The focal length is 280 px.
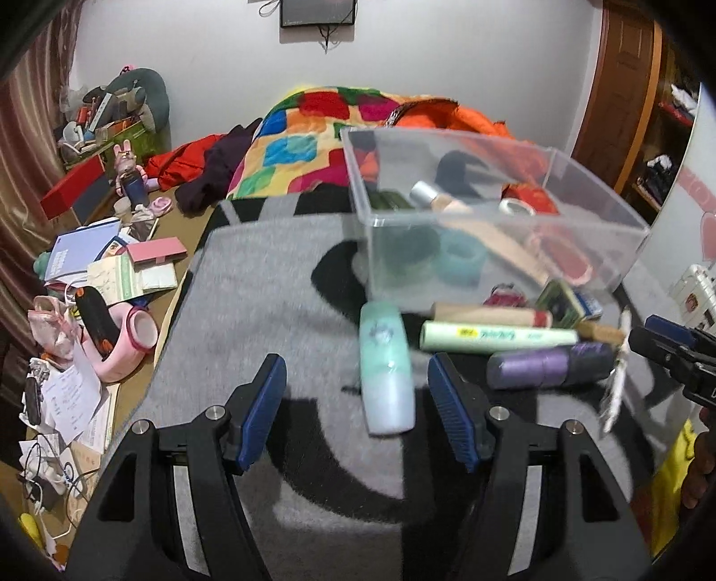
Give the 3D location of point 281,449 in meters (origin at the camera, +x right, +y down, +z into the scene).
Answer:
(-0.036, 0.076, 0.110)

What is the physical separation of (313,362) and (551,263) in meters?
0.16

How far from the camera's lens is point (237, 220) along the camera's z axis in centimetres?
23.7

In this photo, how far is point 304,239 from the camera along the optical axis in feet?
0.70

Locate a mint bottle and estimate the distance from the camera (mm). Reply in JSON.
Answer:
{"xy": [387, 367], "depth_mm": 127}

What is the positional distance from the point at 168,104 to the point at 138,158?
50.6 cm

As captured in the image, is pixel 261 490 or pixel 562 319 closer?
pixel 261 490

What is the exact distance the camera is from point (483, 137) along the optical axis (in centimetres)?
22.8

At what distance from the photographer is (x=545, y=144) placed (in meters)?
1.68

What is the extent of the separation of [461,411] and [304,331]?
10.5 cm

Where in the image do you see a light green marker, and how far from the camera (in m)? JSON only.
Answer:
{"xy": [492, 338], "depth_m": 0.139}

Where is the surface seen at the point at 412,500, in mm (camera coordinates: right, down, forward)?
(24, 92, 92)

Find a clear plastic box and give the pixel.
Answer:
(515,233)

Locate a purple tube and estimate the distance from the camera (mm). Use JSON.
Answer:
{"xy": [546, 364], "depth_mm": 117}

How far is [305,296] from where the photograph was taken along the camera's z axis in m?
0.17

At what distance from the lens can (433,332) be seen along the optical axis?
0.14 meters

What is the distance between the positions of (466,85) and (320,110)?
1356 mm

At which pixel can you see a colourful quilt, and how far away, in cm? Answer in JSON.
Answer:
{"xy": [313, 143], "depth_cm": 59.7}

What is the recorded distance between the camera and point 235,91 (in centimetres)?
121.4

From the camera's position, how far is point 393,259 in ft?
0.44

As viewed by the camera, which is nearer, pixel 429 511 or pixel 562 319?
pixel 429 511

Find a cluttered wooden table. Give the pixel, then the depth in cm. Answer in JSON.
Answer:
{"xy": [188, 225], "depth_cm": 67.9}
